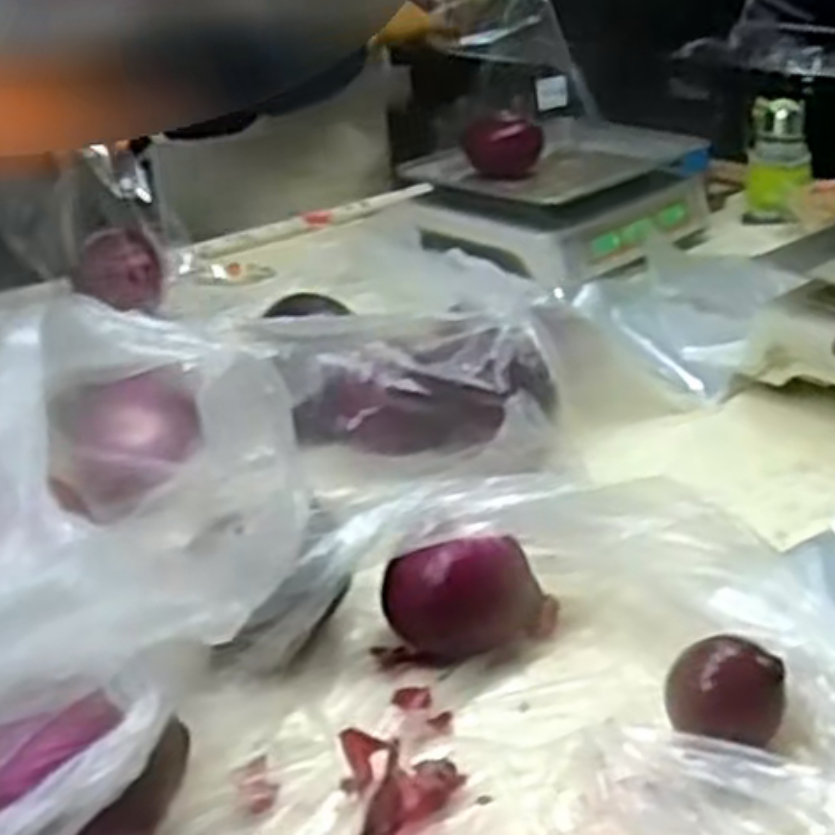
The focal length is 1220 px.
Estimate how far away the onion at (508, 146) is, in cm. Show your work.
Opposite edges: (460, 143), (545, 143)
Real span: about 9.8 cm
Span in pixels = 545 - 460 = 85 px
Distance = focal length * real span / span in pixels = 1220 * 9.8 / 85 = 140.7 cm
